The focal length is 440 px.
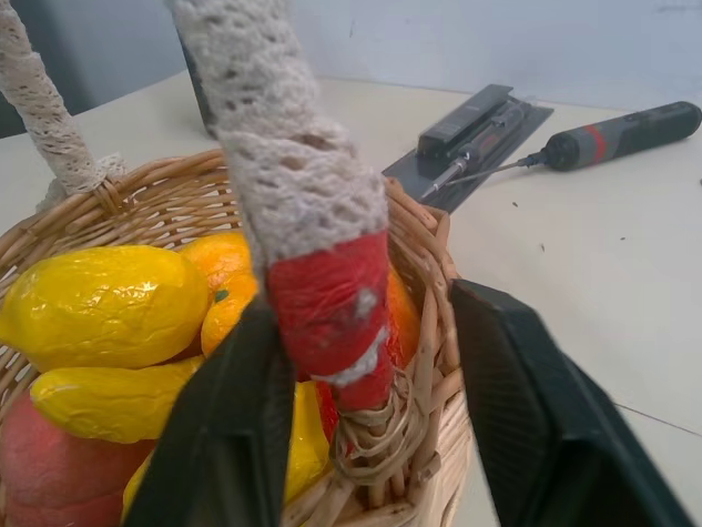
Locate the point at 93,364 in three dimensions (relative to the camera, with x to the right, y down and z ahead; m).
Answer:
(-0.091, 0.036, 0.152)

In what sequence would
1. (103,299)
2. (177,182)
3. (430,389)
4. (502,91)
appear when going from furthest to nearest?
(502,91) > (177,182) > (103,299) > (430,389)

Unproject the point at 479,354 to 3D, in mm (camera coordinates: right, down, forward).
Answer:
(23, 16, 78)

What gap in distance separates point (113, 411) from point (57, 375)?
0.065 feet

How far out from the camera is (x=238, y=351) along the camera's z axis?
65 mm

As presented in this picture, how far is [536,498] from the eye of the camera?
0.064 m

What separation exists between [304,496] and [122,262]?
0.376 ft

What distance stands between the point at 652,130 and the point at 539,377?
17.87 inches

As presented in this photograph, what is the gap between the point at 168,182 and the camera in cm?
21.9

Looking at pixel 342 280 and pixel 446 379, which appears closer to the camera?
pixel 342 280

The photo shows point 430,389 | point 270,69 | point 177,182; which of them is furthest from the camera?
point 177,182

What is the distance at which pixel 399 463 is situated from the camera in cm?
9.3

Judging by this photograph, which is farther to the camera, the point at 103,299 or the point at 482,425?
the point at 103,299

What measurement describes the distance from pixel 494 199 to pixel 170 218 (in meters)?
0.269

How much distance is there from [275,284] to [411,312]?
9.5cm

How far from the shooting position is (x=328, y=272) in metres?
0.065

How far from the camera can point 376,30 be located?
59.4 centimetres

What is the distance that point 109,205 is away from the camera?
0.202 meters

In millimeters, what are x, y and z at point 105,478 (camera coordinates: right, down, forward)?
(-81, 71, 141)

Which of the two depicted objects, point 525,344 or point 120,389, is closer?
point 525,344

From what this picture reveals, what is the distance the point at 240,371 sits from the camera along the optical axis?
0.063 m

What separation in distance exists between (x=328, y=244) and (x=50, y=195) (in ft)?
0.610

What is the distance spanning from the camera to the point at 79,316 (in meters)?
0.150
